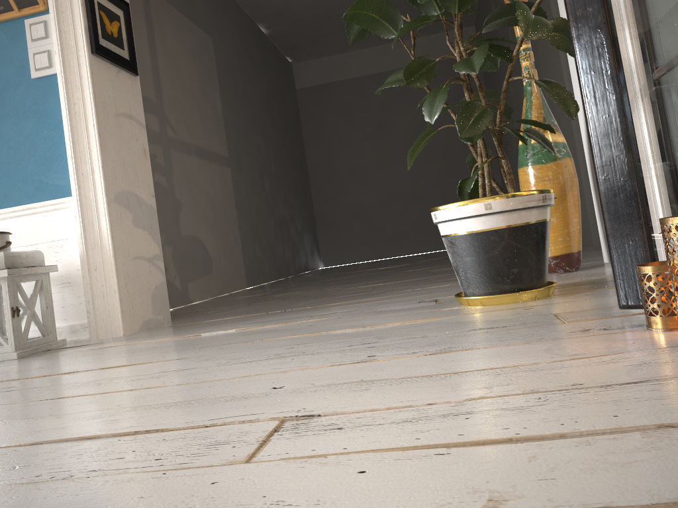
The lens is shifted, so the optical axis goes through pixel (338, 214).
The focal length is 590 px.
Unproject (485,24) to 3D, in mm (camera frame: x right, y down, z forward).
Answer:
(428, -553, 1711)

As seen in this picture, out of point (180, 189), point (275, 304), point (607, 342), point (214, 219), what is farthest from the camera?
point (214, 219)

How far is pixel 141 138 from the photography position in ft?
9.04

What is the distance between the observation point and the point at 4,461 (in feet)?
2.57

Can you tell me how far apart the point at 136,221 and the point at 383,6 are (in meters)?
1.47

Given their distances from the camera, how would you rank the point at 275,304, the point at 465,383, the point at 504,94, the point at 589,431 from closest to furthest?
the point at 589,431 < the point at 465,383 < the point at 504,94 < the point at 275,304

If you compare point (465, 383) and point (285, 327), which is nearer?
point (465, 383)

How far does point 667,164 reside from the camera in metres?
1.09

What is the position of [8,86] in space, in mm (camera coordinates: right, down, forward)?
(-1419, -548, 2513)

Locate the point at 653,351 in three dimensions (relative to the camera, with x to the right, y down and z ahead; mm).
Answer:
(451, 197, 839)

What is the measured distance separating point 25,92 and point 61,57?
0.25 metres

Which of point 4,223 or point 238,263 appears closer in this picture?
point 4,223

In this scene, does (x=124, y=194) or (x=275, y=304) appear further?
(x=275, y=304)

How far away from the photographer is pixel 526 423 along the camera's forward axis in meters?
0.63

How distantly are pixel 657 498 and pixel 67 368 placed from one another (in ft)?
5.12

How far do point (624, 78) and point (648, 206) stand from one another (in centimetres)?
25

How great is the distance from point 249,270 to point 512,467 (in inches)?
191

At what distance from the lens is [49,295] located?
7.64 ft

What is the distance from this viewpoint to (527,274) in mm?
1600

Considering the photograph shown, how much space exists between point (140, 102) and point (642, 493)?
2745 millimetres

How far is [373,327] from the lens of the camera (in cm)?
155

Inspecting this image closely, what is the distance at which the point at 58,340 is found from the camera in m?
2.30

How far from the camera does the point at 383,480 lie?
21.0 inches
